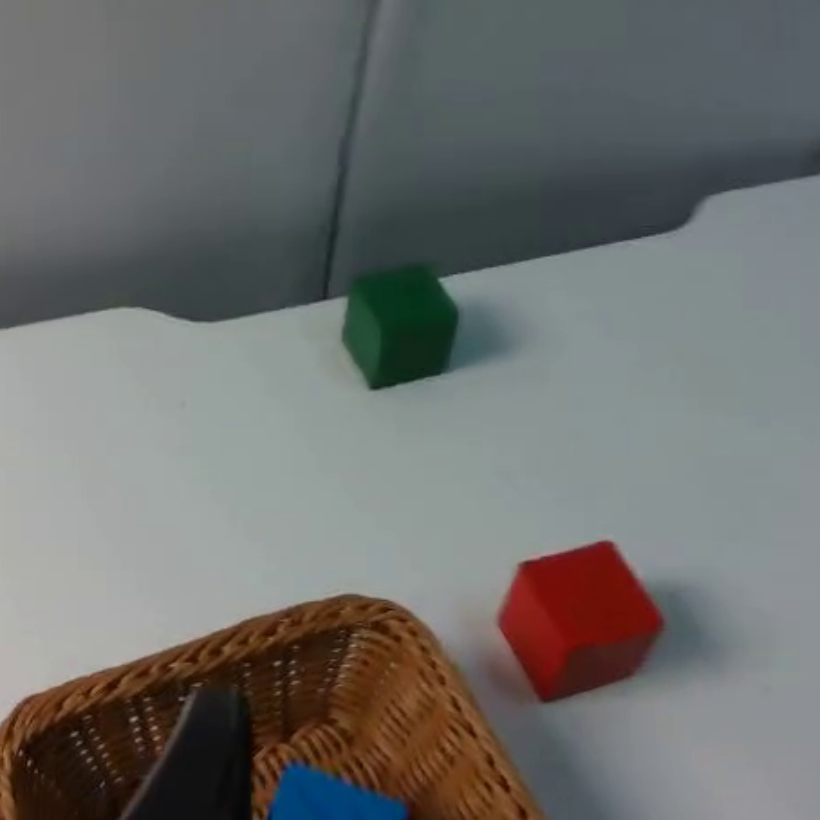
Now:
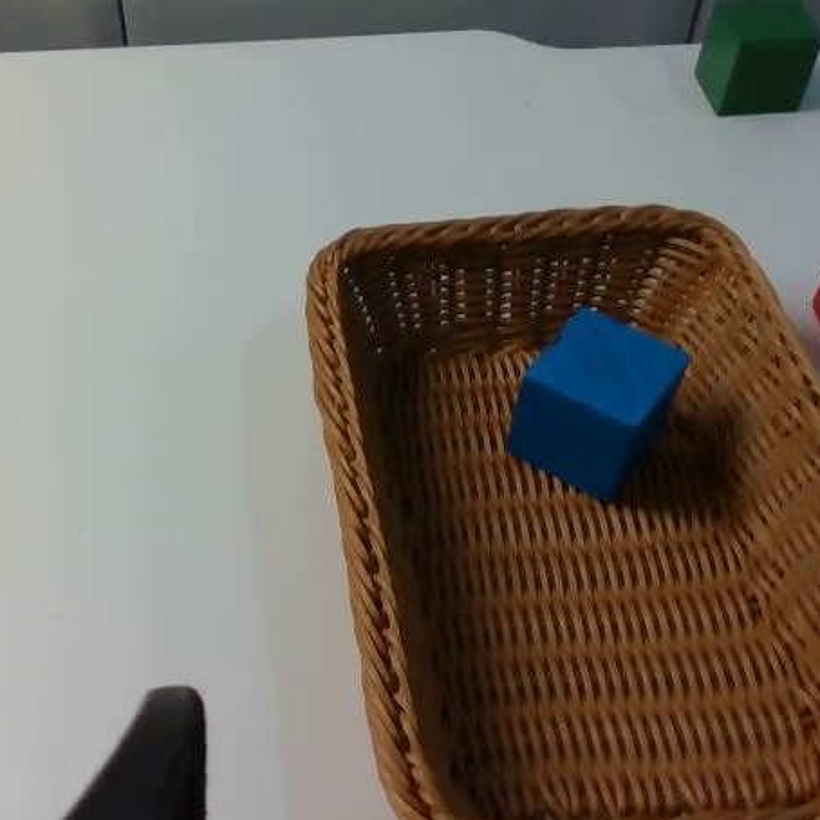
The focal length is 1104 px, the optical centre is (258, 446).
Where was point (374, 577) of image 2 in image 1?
out of view
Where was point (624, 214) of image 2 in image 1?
[306, 616]
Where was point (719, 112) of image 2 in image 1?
[372, 385]
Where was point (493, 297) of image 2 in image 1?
hidden
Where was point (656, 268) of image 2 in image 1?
[349, 655]
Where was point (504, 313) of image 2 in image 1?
hidden
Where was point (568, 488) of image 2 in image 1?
out of view
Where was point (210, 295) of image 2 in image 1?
out of view
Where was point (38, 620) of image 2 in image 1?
out of view
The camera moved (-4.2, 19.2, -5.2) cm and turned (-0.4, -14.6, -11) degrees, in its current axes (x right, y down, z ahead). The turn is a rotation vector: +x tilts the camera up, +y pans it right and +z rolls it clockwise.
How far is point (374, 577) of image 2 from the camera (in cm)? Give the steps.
Match in image 1: out of view, so can't triangulate
Estimated depth: about 39.3 cm
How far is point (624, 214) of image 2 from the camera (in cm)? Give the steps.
Match in image 1: (306, 616)
Lens distortion: small
Corrected for the turn = (306, 616) rotated by (0.4, 14.6, 11) degrees = (561, 649)
Shift in y = 649 - 214 = 435 px
Pixels from centre = 649 - 446 = 203 px
Depth = (focal length * move down - pixels from centre * move ahead) / shift = (1104 * 19.2 - 203 * (-5.2)) / 435 = (21196.8 - (-1055.6)) / 435 = 22252.4 / 435 = 51.2 cm
